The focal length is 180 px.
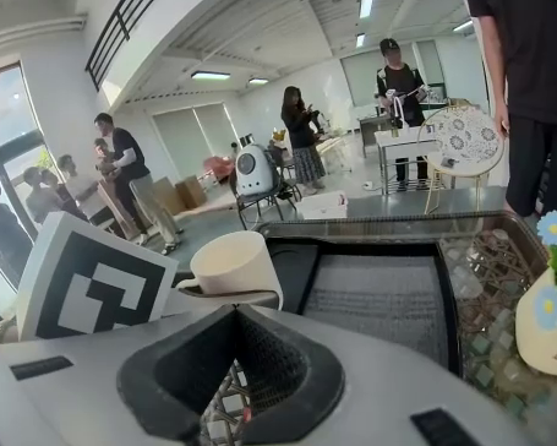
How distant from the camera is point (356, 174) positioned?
289.2cm

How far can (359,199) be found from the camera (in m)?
2.078

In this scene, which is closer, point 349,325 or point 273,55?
point 349,325

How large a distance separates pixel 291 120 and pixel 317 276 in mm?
2494

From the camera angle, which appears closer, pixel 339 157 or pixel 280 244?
pixel 280 244

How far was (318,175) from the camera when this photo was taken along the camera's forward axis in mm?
2705

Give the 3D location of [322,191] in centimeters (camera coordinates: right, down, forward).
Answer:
(63.9, -44.2, 268.2)

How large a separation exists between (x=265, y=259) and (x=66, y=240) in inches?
6.00

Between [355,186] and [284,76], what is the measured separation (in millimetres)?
4713

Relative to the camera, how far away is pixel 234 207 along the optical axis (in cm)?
277.8

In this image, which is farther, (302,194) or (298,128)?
(302,194)

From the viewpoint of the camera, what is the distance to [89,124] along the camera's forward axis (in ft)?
6.582

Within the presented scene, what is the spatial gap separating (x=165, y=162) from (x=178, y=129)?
1.014 m

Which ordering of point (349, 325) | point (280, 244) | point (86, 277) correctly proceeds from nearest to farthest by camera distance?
1. point (86, 277)
2. point (349, 325)
3. point (280, 244)

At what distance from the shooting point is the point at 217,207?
10.023 feet

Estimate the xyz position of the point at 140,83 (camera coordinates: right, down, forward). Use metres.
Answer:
(-2.294, -2.479, 2.155)

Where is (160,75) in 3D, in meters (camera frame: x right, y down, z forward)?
(-1.953, -2.665, 2.287)

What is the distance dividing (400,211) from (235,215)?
187.6cm

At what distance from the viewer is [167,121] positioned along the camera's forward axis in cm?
352.3

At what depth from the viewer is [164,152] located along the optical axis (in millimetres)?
3501

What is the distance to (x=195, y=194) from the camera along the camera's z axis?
385.1 cm

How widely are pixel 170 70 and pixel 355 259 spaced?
393.2 cm

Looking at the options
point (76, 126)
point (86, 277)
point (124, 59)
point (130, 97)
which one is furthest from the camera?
point (130, 97)
